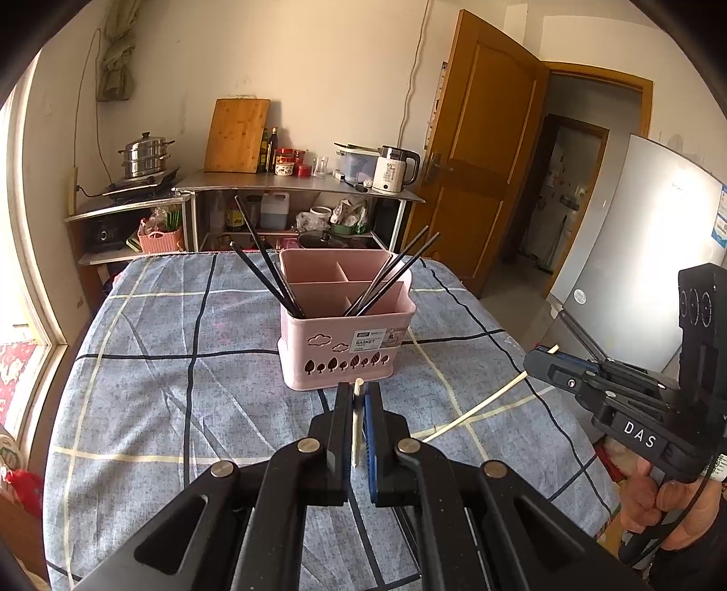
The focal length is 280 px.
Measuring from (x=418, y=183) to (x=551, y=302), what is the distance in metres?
2.12

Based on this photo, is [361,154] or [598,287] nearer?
[598,287]

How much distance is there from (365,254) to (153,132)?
1641 mm

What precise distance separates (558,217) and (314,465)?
4225 mm

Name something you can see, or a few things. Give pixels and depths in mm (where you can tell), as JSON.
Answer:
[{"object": "pale chopstick", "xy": [357, 423]}, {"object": "pink utensil basket", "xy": [348, 346], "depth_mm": 315}, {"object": "wooden door", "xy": [482, 155], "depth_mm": 1324}, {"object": "metal shelf", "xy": [300, 187], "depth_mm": 1135}, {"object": "fridge", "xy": [636, 237]}, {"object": "kettle", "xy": [394, 171], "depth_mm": 1187}]

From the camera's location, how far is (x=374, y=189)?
1268 mm

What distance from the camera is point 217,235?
1.38 meters

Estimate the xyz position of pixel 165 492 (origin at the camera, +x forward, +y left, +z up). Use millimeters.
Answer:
(183, 191, -170)

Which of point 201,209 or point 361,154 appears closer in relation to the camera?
point 201,209

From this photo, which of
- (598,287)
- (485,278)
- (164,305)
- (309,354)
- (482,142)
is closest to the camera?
(309,354)

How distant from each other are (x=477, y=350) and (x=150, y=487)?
51.0cm

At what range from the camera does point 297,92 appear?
45.19 inches

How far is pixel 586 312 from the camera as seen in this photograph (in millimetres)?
770

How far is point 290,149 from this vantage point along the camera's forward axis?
4.334ft

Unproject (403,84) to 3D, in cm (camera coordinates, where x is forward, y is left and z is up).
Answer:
(124.8, -26.3, 142.6)

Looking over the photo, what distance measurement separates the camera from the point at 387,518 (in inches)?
8.70

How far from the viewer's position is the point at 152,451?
0.693ft

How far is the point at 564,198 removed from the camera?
2.78m
